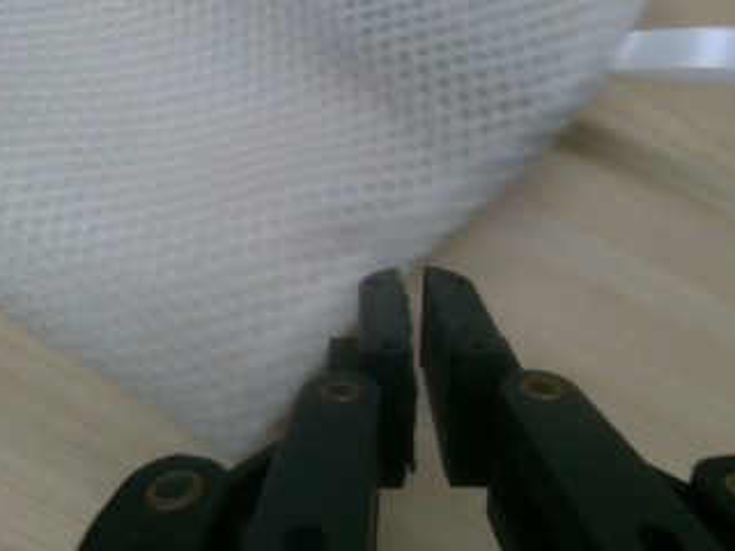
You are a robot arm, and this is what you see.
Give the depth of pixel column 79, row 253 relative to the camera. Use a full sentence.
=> Relative to the camera, pixel column 79, row 253 sits at a depth of 12.5cm.
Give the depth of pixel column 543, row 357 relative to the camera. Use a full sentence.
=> Relative to the camera, pixel column 543, row 357 sits at a depth of 14.1cm.
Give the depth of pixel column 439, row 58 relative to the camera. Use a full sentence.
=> Relative to the camera, pixel column 439, row 58 sits at a depth of 13.8cm.
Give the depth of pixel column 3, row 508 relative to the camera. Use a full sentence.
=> Relative to the camera, pixel column 3, row 508 sits at a depth of 13.0cm.
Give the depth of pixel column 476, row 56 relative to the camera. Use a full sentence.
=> Relative to the camera, pixel column 476, row 56 sits at a depth of 12.6cm.
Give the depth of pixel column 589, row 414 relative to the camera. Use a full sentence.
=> Relative to the camera, pixel column 589, row 414 sits at a depth of 6.4cm.
